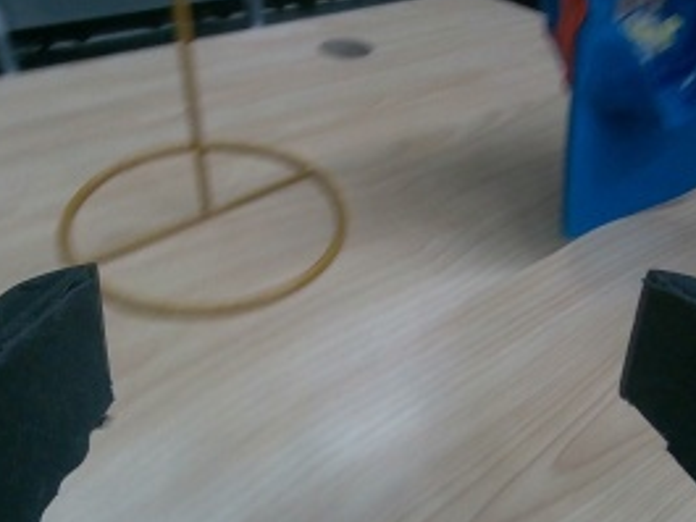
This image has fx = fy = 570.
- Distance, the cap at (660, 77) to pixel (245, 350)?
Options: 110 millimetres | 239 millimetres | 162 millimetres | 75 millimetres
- 239 millimetres
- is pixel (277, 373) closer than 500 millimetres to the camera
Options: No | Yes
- Yes
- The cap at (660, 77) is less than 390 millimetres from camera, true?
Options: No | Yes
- Yes
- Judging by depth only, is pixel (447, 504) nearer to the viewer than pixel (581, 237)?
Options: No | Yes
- Yes
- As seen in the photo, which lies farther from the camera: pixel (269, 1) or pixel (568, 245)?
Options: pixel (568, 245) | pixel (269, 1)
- pixel (269, 1)
